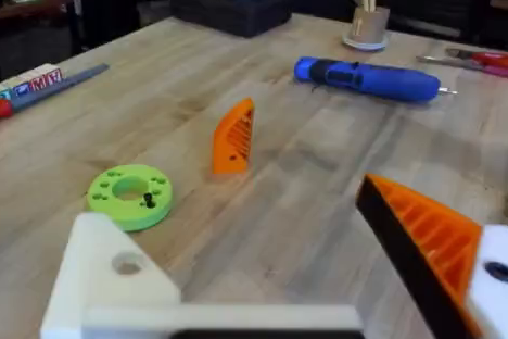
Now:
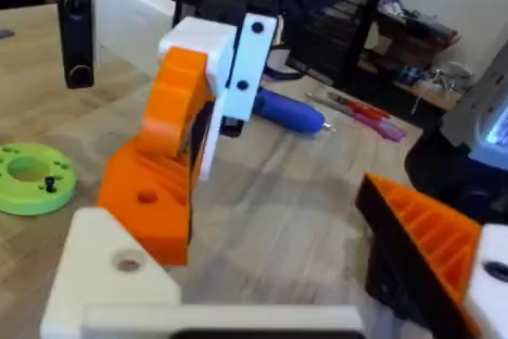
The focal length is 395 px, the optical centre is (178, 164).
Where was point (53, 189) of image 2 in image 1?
[152, 204]
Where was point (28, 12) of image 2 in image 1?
[119, 43]
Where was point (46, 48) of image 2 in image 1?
[137, 73]
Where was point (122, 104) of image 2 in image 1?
[211, 111]
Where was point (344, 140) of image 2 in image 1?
[472, 101]
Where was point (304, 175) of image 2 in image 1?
[420, 150]
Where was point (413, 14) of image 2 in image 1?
out of view
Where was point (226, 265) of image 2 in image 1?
[332, 259]
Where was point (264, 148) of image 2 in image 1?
[368, 128]
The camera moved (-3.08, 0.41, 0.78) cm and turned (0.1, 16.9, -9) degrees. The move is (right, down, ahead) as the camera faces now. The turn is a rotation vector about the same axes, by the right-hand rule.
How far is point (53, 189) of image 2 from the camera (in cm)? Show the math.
Same point in image 1: (152, 204)
Lens distortion: small
With the camera's turn undone = (152, 204) rotated by (-0.1, -16.9, 9) degrees = (23, 193)
Parallax in x = 23 - 53 = -30 px
Pixels from centre = 23 - 178 = -155 px
Depth = (focal length * move right - pixels from centre * move ahead) / parallax = (395 * (-3.08) - (-155) * 0.78) / (-30) = (-1216.6 - (-120.9)) / (-30) = -1095.7 / (-30) = 36.5 cm
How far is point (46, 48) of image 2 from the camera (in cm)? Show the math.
Same point in image 1: (137, 73)
Lens distortion: small
With the camera's turn undone = (137, 73) rotated by (-0.1, -16.9, 9) degrees = (29, 52)
Parallax in x = 29 - 46 = -17 px
Pixels from centre = 29 - 178 = -149 px
Depth = (focal length * move right - pixels from centre * move ahead) / parallax = (395 * (-3.08) - (-149) * 0.78) / (-17) = (-1216.6 - (-116.22)) / (-17) = -1100.38 / (-17) = 64.7 cm
